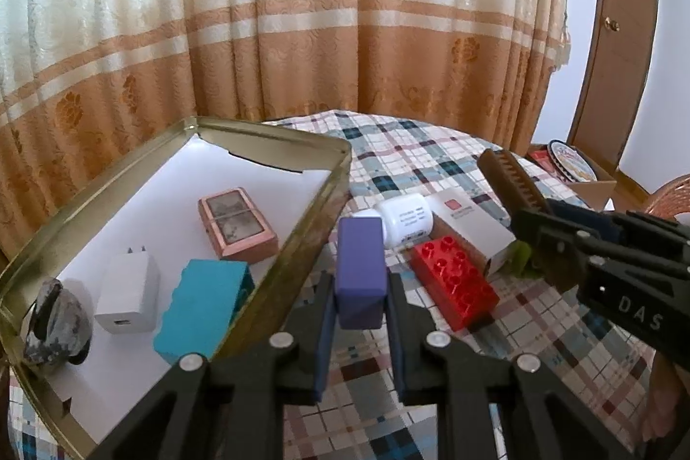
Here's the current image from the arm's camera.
> Find the true width of the purple block at pixel (361, 271).
19 millimeters
> What size is the purple block at pixel (361, 271) along its longest edge?
49 millimeters
> Could you estimate how far the purple block at pixel (361, 271) is from the camera?
111 millimeters
